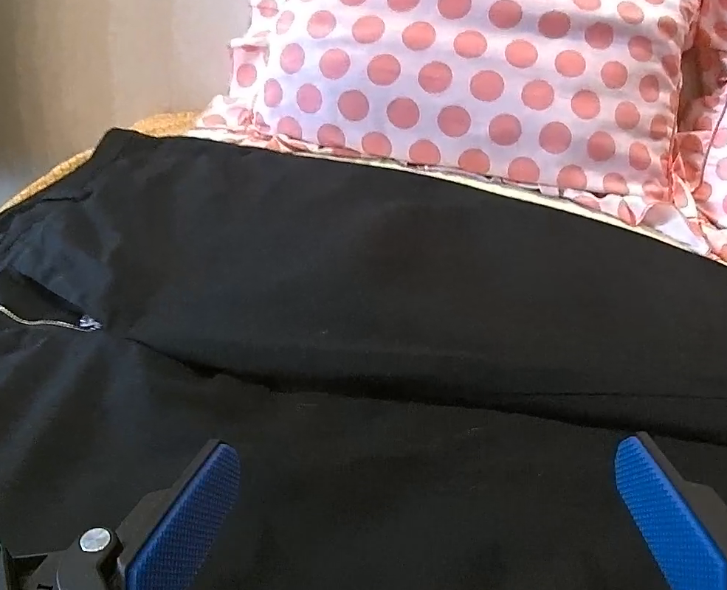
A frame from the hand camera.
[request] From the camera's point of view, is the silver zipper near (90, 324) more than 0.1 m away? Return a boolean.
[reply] True
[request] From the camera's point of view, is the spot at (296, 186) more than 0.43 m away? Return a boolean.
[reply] False
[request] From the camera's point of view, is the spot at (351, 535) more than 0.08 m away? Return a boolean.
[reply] True
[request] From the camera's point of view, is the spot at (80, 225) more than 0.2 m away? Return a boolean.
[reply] True
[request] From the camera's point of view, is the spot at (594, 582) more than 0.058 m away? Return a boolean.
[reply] True
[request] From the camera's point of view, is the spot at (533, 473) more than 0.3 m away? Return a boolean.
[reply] False
